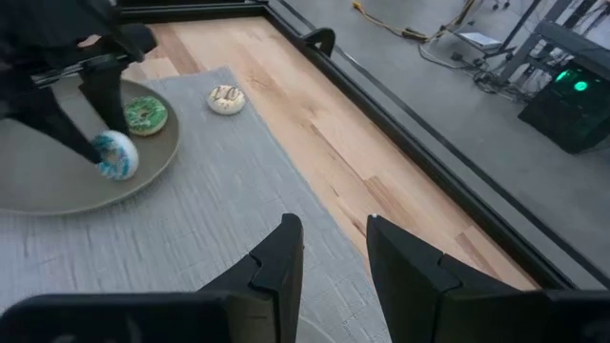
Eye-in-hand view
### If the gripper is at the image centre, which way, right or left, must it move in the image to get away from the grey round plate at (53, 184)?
right

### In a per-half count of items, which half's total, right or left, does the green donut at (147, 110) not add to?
right

